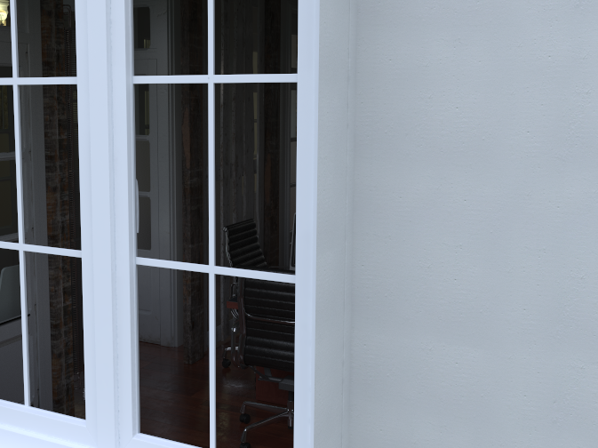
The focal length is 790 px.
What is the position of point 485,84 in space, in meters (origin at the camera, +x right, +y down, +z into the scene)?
(0.46, -0.35, 1.99)

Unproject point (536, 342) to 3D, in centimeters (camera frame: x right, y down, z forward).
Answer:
(59, 30, 203)

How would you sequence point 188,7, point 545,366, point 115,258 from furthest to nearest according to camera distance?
point 188,7 > point 115,258 > point 545,366

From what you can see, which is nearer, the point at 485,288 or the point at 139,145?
the point at 485,288

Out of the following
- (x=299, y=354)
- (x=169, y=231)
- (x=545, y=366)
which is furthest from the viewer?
(x=169, y=231)

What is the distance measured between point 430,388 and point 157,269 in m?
4.07

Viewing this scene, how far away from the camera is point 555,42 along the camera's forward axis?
191cm

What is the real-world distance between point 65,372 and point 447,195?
3127mm

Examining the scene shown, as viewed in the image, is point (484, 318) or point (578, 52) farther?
point (484, 318)

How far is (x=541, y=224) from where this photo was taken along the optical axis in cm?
199

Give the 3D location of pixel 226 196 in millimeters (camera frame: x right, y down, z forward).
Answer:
(-559, -208, 6005)

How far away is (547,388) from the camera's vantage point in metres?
2.04

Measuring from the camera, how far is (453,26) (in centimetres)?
200

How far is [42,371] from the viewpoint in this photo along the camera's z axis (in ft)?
14.2

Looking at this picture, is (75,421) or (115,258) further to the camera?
(75,421)

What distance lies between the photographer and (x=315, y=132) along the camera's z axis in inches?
80.6

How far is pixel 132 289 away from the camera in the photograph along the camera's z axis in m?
2.39

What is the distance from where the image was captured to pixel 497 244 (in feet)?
6.68

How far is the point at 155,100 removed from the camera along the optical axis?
18.9ft

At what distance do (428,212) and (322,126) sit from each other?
384 millimetres

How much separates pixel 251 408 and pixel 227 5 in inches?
115

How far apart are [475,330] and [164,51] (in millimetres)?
4145

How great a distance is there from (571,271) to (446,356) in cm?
39
